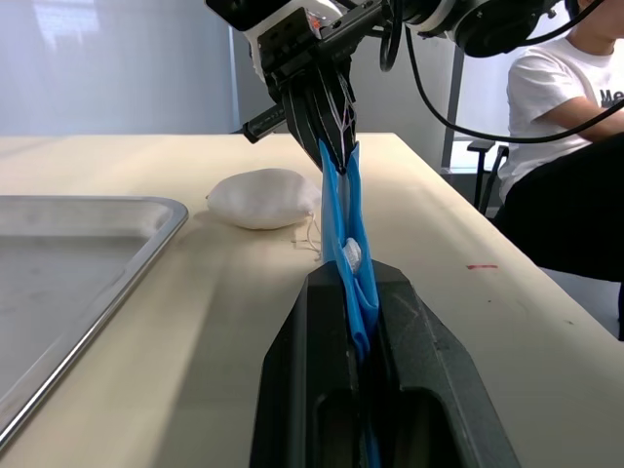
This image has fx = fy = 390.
Report the depth value at point 530,338. Somewhere near 18 centimetres.
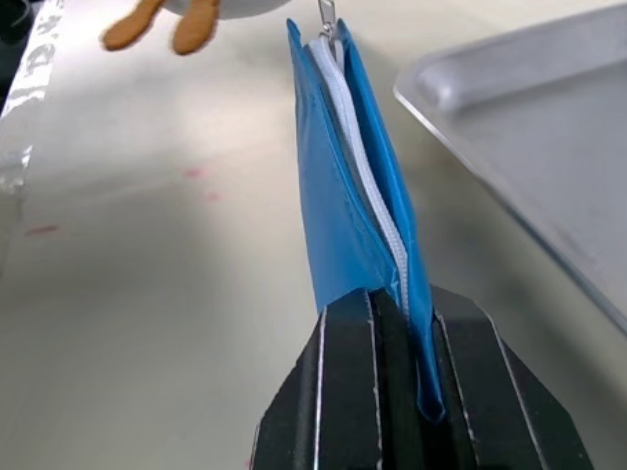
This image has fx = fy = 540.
Report the depth value at point 54,182. Somewhere near 32 centimetres.
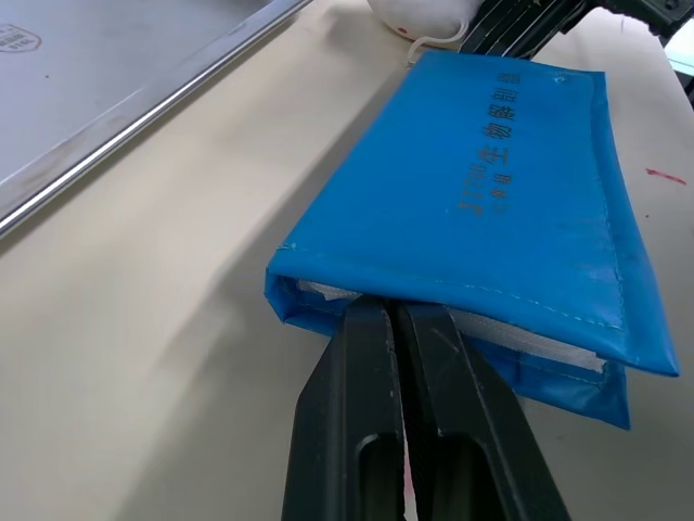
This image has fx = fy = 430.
Report the depth value at the blue surgical instrument pack near 488,206. Somewhere near 11 centimetres.
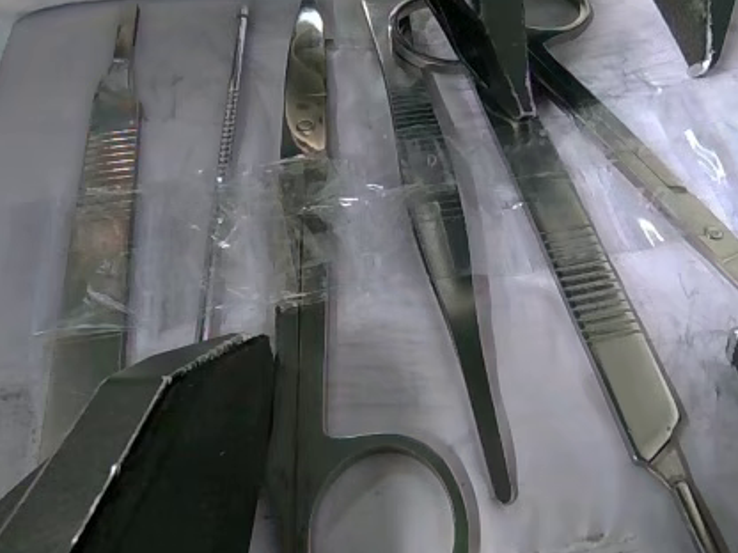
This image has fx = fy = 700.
Report the depth value at the instruments near 442,231. Somewhere near 11 centimetres.
